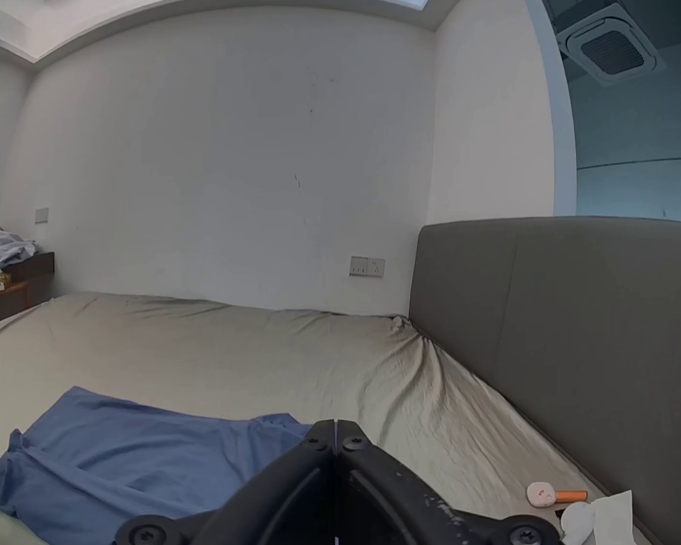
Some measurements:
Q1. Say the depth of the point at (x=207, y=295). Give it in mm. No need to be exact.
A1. 1304 mm

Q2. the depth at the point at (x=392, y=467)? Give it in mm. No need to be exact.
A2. 65 mm

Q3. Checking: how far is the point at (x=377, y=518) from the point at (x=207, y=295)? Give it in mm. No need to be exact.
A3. 1433 mm

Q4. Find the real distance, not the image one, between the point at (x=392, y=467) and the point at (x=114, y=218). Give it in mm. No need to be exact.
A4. 1741 mm

